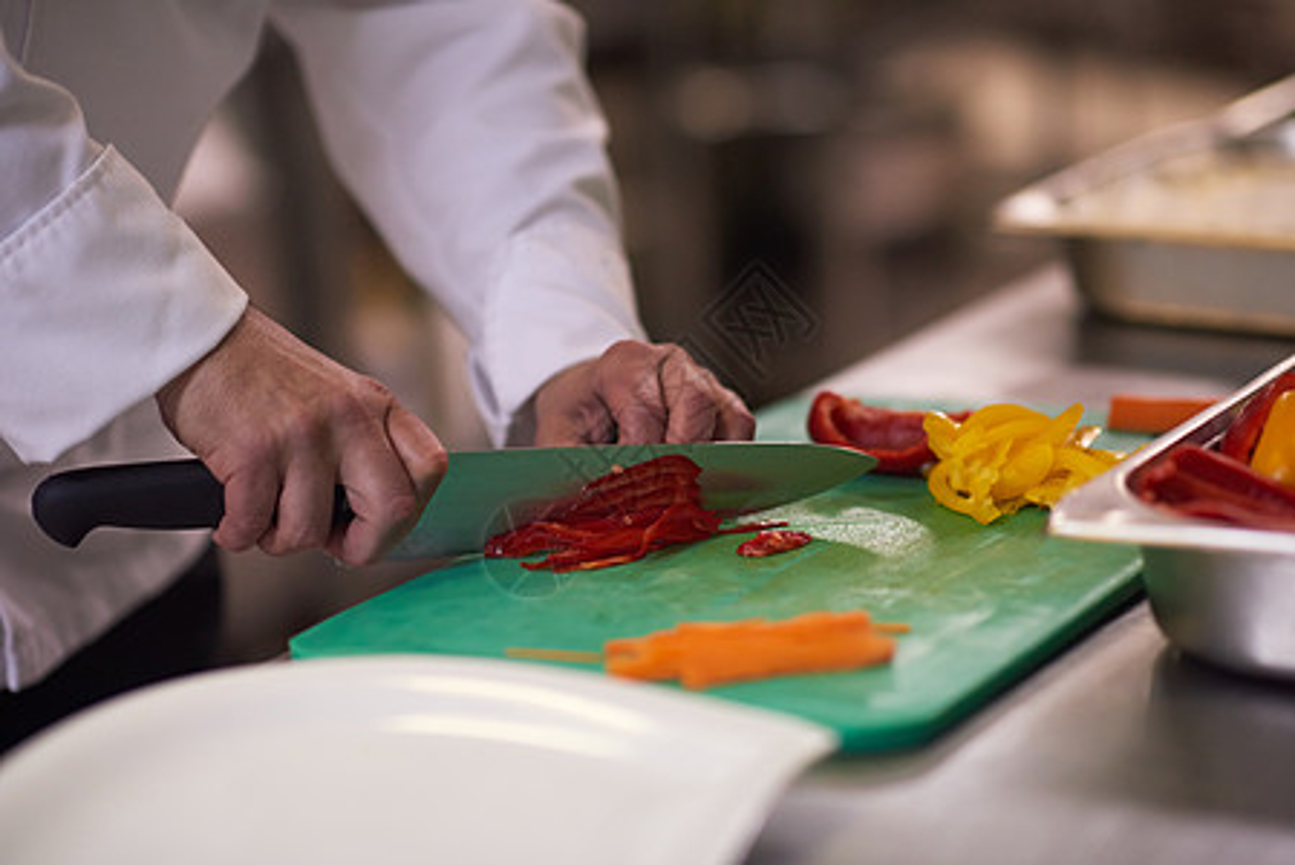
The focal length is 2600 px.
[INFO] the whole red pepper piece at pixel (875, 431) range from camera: 1.273 m
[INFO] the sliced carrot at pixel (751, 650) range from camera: 1.012 m
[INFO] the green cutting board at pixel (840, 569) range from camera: 1.128 m
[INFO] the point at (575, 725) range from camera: 0.912 m
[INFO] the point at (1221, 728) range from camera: 0.993 m
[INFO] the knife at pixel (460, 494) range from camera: 1.151 m
